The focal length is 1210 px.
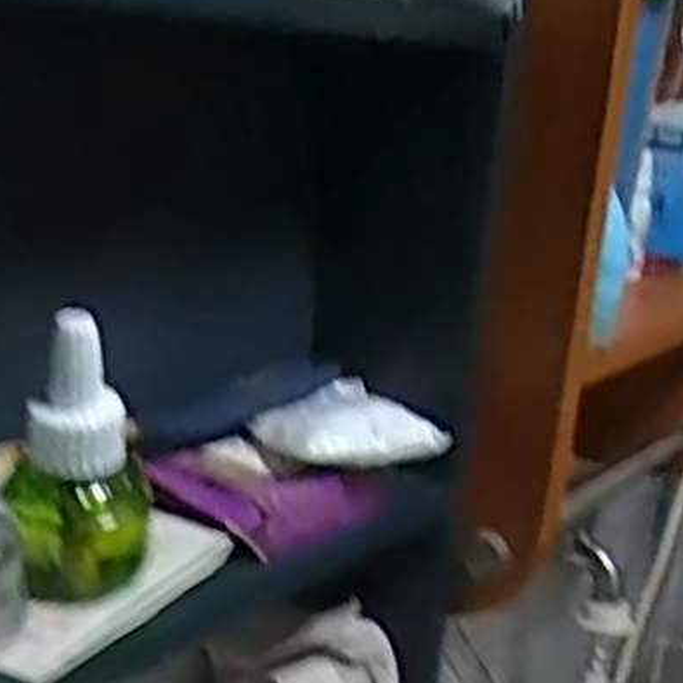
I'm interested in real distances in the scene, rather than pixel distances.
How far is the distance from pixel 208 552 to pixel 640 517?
0.74 meters

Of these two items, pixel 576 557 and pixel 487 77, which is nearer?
pixel 487 77

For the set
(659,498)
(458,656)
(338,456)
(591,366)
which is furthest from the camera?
(659,498)

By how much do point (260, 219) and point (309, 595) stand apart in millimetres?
179

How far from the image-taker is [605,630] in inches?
31.58

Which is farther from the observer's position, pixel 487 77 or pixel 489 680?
pixel 489 680

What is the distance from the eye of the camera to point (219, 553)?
421 mm

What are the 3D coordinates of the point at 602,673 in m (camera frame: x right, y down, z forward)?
(0.180, 0.229, 0.813)

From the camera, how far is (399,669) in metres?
0.55

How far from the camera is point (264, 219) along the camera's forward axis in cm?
58.1

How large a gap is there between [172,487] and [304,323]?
0.15 metres

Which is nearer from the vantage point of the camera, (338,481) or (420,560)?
(338,481)

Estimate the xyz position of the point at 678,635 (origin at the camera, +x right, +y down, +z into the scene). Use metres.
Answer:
(0.348, 0.303, 1.214)

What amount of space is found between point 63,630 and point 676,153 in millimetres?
482

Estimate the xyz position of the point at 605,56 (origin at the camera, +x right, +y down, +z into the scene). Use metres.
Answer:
(0.104, -0.112, 0.480)

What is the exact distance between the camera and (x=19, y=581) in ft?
1.16

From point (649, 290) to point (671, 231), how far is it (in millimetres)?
37

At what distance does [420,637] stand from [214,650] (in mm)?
94

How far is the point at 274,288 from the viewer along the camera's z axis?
583mm

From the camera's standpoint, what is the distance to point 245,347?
60.0 centimetres

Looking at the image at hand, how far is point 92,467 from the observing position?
0.36 m

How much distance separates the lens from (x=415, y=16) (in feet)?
1.66

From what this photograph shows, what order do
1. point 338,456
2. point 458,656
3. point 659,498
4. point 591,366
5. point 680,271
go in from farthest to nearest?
point 659,498, point 458,656, point 680,271, point 591,366, point 338,456
